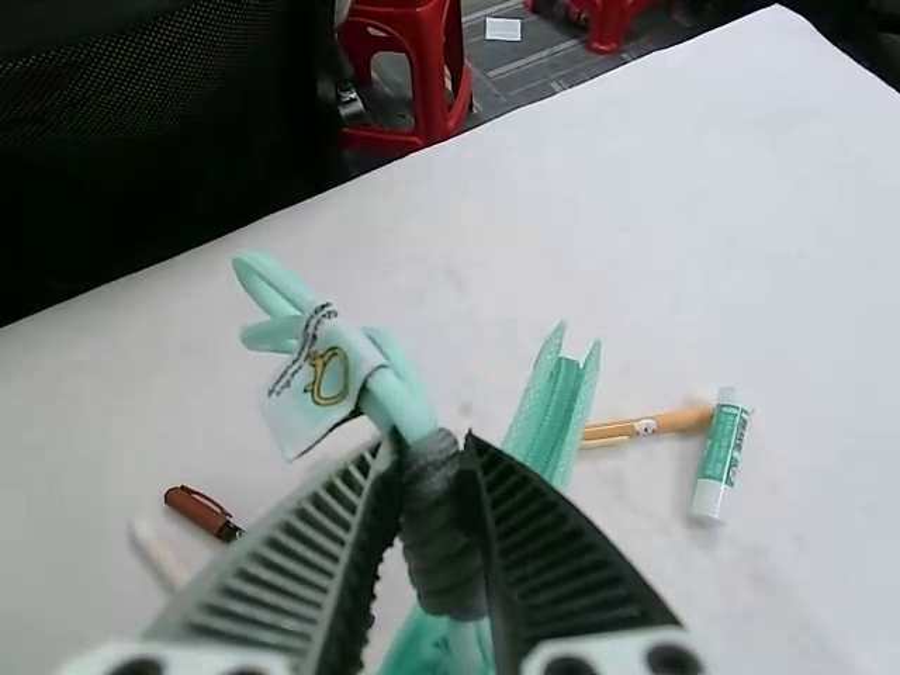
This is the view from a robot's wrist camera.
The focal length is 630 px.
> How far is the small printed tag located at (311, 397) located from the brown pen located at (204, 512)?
11.1 in.
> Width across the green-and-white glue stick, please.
0.9 in.
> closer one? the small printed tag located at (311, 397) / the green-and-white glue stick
The small printed tag.
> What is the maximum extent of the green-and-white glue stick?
3.0 in.
